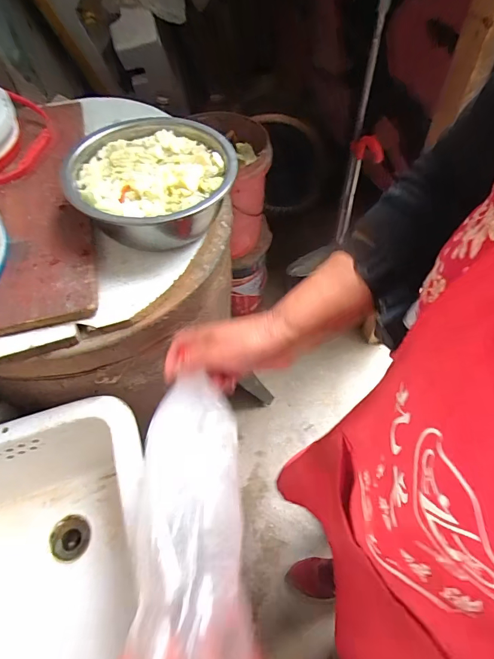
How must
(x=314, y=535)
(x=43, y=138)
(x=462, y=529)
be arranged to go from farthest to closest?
1. (x=314, y=535)
2. (x=43, y=138)
3. (x=462, y=529)

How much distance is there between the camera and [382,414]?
1.028ft

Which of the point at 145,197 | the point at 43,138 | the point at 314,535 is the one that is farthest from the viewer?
the point at 314,535

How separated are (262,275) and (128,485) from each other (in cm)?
97.5

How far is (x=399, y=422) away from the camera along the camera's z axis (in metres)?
0.27

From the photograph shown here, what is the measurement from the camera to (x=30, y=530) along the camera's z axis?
62.9 cm

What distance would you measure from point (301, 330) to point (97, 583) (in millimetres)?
535

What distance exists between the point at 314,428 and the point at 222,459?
965 mm

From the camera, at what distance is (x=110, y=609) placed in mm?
573

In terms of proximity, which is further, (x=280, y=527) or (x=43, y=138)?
(x=280, y=527)

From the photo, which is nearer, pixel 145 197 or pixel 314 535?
pixel 145 197

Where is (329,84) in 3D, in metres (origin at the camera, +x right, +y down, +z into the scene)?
(0.251, -0.743, 1.169)

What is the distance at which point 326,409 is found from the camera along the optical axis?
1.30 m

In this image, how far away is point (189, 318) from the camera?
0.57m

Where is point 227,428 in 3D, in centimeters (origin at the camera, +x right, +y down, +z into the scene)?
(-1.8, 9.1, 35.3)

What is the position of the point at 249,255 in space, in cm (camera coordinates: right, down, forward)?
(0.7, -23.2, 121.1)

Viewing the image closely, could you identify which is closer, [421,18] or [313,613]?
[421,18]

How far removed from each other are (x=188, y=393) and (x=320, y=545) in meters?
0.93

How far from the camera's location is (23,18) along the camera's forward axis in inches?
44.06

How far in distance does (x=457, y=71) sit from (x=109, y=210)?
681mm

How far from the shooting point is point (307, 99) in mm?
1210

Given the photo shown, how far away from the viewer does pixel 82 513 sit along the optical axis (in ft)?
2.11

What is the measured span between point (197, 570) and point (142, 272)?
36.5 centimetres
